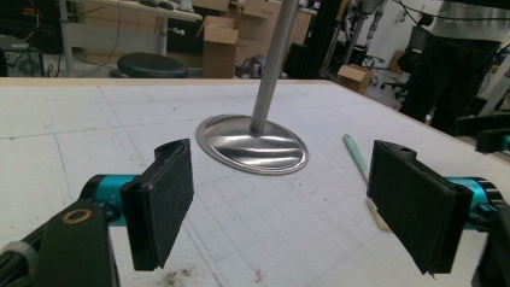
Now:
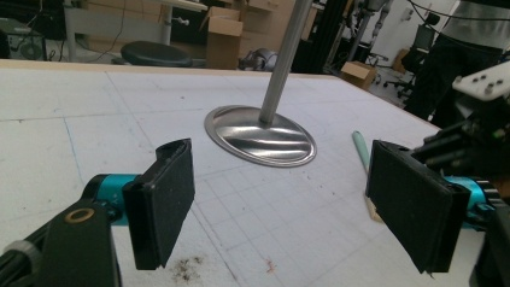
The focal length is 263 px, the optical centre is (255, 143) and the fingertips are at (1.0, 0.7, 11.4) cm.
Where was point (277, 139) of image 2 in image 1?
[268, 147]
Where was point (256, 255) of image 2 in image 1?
[244, 265]
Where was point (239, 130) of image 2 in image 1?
[230, 140]
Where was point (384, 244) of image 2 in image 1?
[376, 250]
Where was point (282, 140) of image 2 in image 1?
[273, 148]
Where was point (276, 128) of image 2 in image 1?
[267, 136]
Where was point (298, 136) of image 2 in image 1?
[289, 143]
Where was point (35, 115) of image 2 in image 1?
[26, 132]
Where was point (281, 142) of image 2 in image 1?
[272, 150]
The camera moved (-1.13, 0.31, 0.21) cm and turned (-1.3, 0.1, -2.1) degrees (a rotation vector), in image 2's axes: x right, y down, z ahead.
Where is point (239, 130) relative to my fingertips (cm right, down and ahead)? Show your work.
Same point in image 1: (230, 140)
Lens distortion: small
Without the rotation = (230, 140) rotated by (1.3, -0.1, 2.1) degrees = (230, 133)
Shift in x = 230 - 239 = -9 px, too small to triangulate
Depth by eye ~ 31.2 cm
Right of the camera = (x - centre x) * depth / focal length = (239 - 255) * 31.2 / 263 = -1.9 cm
Down from the camera = (y - centre y) * depth / focal length = (130 - 143) * 31.2 / 263 = -1.5 cm
From the fingertips = (right, down, depth) - fingertips = (-1.9, -1.5, 31.2) - (1.0, 0.7, 11.4) = (-2.9, -2.2, 19.8) cm
Between the fingers? no
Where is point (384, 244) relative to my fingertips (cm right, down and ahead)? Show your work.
Same point in image 1: (376, 250)
Lens distortion: small
Without the rotation = (376, 250) rotated by (1.3, -0.1, 2.1) degrees = (370, 247)
Shift in x = 370 - 384 = -14 px
Pixels from centre = 370 - 255 = 115 px
Depth = (focal length * move right - pixels from centre * move ahead) / shift = (263 * (-1.13) - 115 * 0.21) / (-14) = (-297.19 - 24.15) / (-14) = -321.34 / (-14) = 23.0 cm
Right of the camera ~ 11.4 cm
Down from the camera ~ 8.9 cm
From the fingertips = (right, down, depth) - fingertips = (11.4, 8.9, 23.0) - (1.0, 0.7, 11.4) = (10.4, 8.2, 11.6) cm
Between the fingers? no
